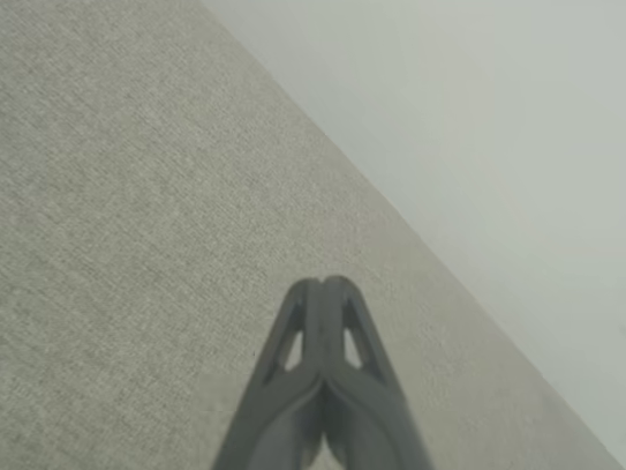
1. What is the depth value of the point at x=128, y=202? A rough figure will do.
9 inches
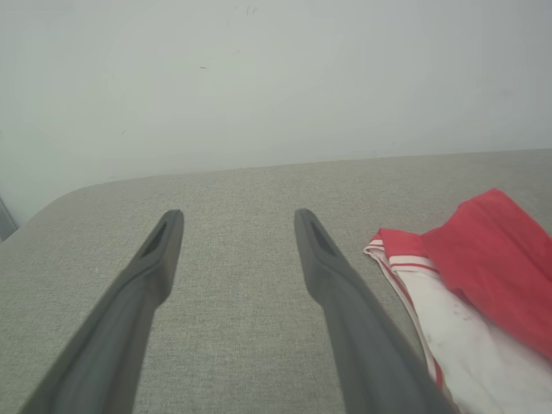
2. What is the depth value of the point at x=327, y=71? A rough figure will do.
23 inches
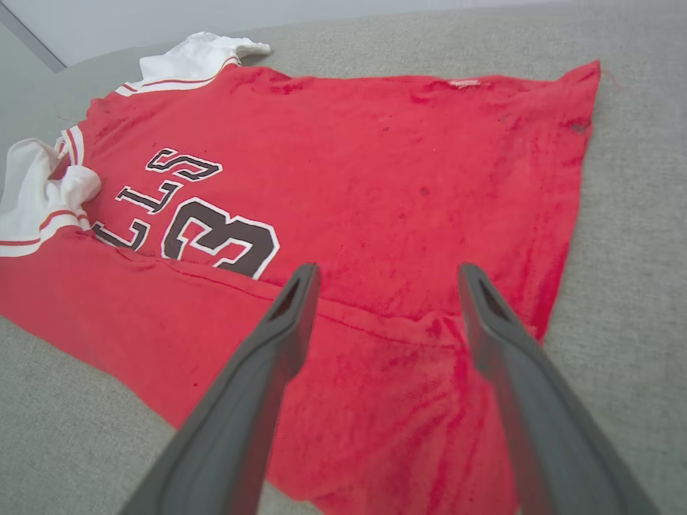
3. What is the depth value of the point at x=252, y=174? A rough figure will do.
9 inches
